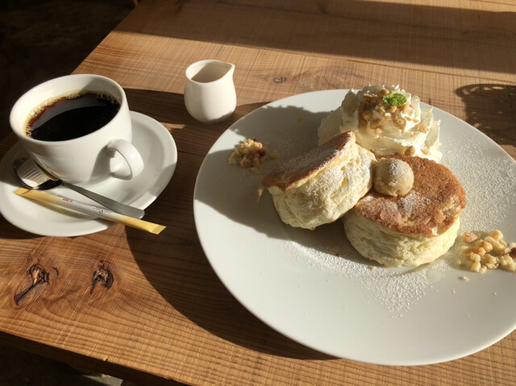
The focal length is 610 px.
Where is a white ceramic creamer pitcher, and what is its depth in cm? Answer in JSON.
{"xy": [210, 90], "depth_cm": 54.4}
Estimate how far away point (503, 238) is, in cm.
45.5
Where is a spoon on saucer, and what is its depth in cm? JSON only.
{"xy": [50, 182], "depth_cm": 50.8}
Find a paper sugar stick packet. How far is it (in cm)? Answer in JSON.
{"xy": [90, 210], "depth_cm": 47.4}
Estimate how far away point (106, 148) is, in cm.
48.5
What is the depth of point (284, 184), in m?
0.462
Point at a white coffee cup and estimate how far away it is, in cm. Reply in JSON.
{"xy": [84, 148], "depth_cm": 47.1}
